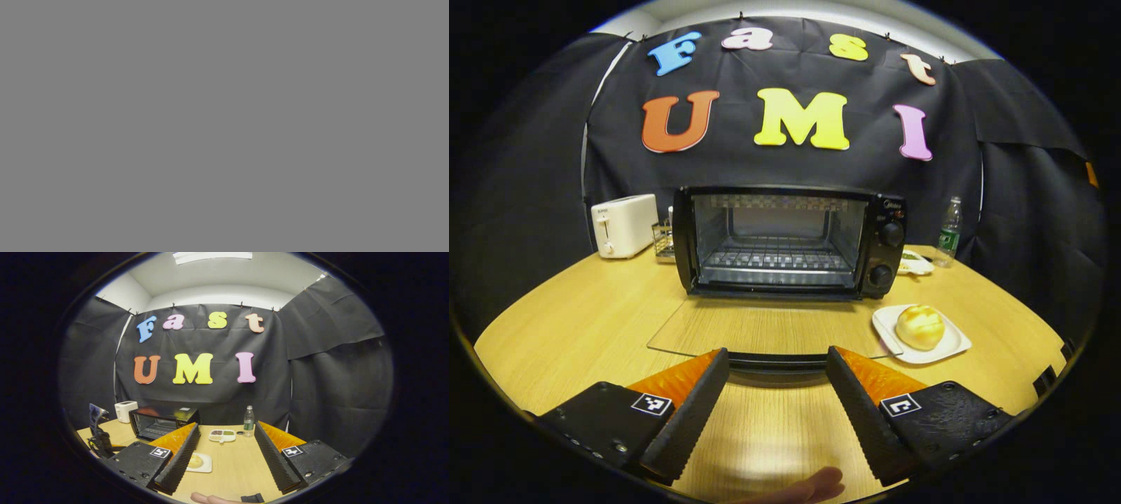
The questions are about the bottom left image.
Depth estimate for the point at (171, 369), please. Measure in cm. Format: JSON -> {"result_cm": 91.1}
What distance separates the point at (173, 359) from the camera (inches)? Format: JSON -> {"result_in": 36.3}
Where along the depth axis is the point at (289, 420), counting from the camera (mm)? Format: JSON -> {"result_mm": 875}
